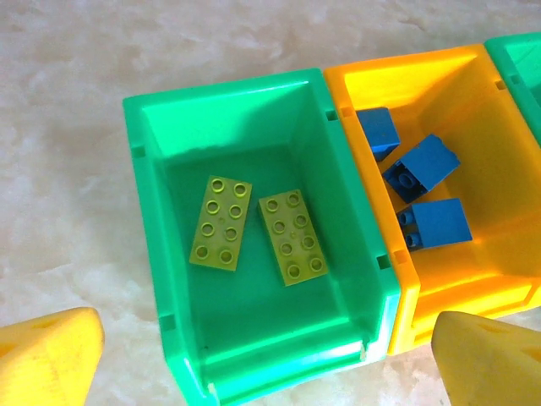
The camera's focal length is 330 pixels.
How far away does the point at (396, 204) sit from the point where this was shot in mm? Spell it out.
Two hundred sixty-six millimetres.
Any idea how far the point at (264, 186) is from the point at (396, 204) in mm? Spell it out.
One hundred seven millimetres.
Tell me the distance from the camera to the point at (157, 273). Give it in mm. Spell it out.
One hundred sixty-one millimetres.
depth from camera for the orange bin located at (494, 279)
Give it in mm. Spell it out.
Two hundred thirty-four millimetres.
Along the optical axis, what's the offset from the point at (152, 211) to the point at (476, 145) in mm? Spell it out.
Seventy-one millimetres.
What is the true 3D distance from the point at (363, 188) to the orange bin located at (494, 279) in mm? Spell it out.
One hundred thirty-five millimetres.
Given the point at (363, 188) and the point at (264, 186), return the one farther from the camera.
The point at (264, 186).
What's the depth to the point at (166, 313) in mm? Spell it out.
One hundred fifty-five millimetres.
